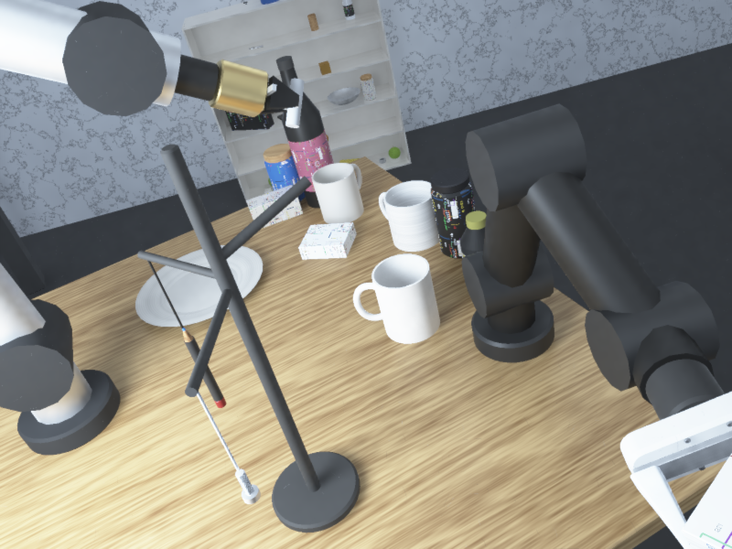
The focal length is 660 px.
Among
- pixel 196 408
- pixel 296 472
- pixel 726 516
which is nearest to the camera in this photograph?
pixel 726 516

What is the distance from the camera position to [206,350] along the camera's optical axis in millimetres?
521

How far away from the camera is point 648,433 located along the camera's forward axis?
54.5 cm

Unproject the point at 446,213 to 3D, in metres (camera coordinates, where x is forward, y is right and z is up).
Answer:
(1.051, 0.128, 0.097)

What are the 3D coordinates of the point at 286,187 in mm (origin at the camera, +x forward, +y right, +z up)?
(1353, -163, 180)

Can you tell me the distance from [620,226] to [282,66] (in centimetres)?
178.0

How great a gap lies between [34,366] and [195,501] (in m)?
0.281

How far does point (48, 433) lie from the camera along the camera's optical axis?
92.6cm

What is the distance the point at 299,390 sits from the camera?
36.84 inches

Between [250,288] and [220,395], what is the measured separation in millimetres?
405

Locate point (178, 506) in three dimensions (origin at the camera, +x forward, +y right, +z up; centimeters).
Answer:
(81.7, -23.3, -28.9)

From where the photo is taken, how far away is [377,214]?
1283 mm

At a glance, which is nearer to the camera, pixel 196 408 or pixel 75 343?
pixel 196 408

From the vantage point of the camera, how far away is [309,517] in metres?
0.746

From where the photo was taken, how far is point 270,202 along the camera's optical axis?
1.315 metres

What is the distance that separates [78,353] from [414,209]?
62.7cm

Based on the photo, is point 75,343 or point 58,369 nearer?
point 58,369

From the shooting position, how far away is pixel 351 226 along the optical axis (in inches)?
47.84

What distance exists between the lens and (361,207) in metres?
1.294

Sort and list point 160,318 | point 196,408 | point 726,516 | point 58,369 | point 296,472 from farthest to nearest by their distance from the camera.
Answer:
1. point 160,318
2. point 196,408
3. point 58,369
4. point 296,472
5. point 726,516

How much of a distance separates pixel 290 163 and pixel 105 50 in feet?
2.080

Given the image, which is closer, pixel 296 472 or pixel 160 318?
pixel 296 472

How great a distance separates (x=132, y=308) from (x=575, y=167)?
865mm
